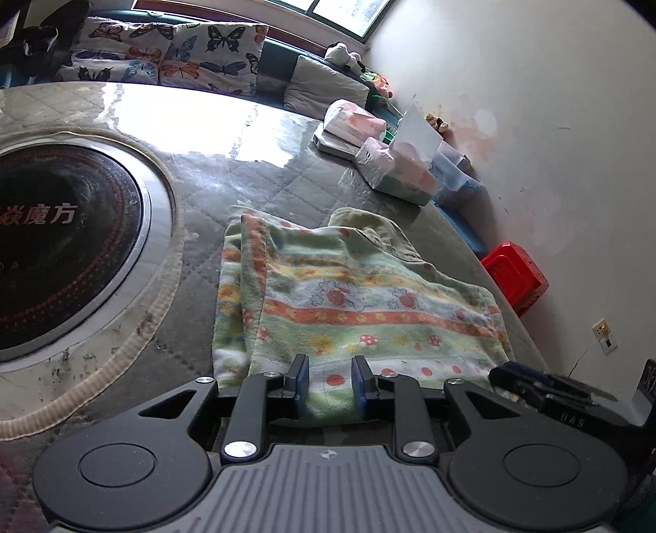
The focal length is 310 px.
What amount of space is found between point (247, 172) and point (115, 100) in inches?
9.83

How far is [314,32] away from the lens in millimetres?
1985

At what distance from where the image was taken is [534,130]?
133.5 cm

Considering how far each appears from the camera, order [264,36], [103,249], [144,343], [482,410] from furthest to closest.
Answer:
1. [264,36]
2. [103,249]
3. [144,343]
4. [482,410]

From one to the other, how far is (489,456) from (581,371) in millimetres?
1801

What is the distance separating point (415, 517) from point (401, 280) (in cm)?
23.1

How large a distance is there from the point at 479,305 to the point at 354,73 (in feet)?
7.365

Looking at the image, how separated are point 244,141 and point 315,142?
0.151 metres

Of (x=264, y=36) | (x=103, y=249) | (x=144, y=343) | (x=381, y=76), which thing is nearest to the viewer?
(x=144, y=343)

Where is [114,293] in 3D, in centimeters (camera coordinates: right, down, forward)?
(-13.3, 0.3, 15.5)

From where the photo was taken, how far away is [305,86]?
1.676 m

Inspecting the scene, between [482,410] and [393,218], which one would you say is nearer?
[482,410]

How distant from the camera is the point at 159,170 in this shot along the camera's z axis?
242 mm

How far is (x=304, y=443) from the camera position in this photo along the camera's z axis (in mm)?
155

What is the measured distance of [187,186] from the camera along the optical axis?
0.240 meters

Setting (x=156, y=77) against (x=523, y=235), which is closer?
(x=156, y=77)

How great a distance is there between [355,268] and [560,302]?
1.635 metres

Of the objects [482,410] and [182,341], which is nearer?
[482,410]

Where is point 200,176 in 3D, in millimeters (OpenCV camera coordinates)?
(-124, -107, 259)

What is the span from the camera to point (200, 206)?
23.2 cm

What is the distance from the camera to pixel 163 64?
1.117 meters

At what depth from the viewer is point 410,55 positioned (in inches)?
76.86

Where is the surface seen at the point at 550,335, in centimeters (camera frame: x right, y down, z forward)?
(122.2, 25.5, 136.0)
